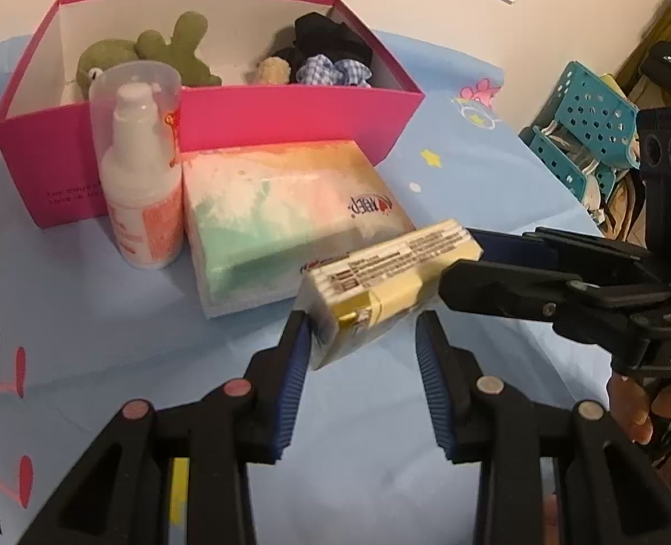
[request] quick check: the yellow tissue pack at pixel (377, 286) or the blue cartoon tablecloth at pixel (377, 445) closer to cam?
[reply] The yellow tissue pack is closest.
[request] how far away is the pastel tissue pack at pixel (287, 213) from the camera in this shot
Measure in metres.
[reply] Its depth is about 0.176 m.
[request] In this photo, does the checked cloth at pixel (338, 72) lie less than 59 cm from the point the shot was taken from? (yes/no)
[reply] Yes.
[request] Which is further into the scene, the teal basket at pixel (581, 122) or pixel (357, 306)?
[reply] The teal basket at pixel (581, 122) is farther.
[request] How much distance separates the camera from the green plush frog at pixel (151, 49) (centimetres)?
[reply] The camera is 20.2 cm from the green plush frog at pixel (151, 49).
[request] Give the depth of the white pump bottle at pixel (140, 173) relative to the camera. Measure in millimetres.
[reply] 134 mm from the camera.
